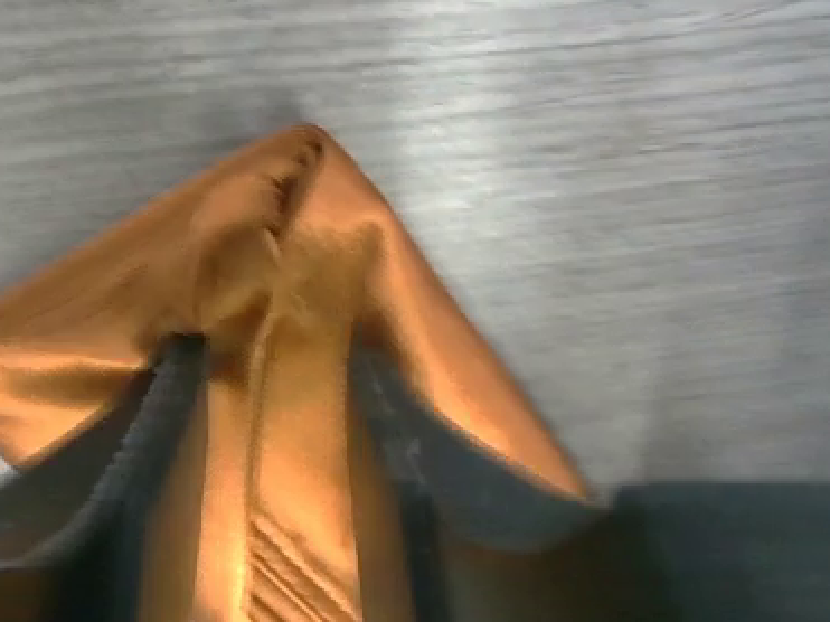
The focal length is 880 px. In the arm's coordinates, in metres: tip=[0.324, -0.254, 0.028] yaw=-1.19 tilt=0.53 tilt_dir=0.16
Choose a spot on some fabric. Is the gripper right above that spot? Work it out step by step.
Fabric: pixel (274, 256)
Spot straight below the gripper: (270, 354)
Gap right in the image ~ 0.001 m
Gap up in the image ~ 0.018 m
Image right, in the arm's axes = (cos(yaw), sin(yaw)) = (cos(-1.19), sin(-1.19)) = (0.372, -0.928)
Image up, in the arm's axes = (-sin(yaw), cos(yaw)) = (0.928, 0.372)
Move = gap right * image right + gap up * image up = 0.001 * (0.372, -0.928) + 0.018 * (0.928, 0.372) = (0.017, 0.006) m
New position = tip + move = (0.324, -0.254) + (0.017, 0.006) = (0.341, -0.248) m
Length of the move = sqrt(0.017**2 + 0.006**2) = 0.018 m
Lined up (within 0.02 m)? 0.018 < 0.02, so yes
